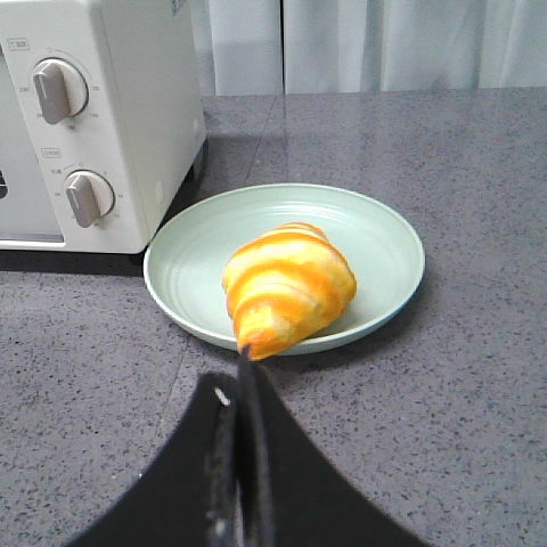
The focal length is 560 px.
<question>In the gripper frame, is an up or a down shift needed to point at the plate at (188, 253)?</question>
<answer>In the gripper's own frame, the vertical direction toward the plate at (188, 253) is down.</answer>
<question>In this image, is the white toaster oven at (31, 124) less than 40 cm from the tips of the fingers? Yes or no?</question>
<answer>yes</answer>
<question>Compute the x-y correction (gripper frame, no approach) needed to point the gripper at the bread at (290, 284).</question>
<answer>In the gripper's frame, pointing the fingers straight at the bread at (290, 284) calls for a shift of 3.3 cm to the right and 5.3 cm down.</answer>
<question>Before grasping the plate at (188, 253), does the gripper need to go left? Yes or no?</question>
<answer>yes</answer>
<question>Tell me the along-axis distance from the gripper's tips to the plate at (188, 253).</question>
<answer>About 31.1 cm, forward only.</answer>
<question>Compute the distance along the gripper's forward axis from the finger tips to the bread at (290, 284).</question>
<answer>Roughly 19.4 cm ahead of the tips.</answer>
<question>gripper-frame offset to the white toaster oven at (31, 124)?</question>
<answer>Move the gripper 13.0 cm to the left, 2.5 cm up and 27.3 cm forward.</answer>
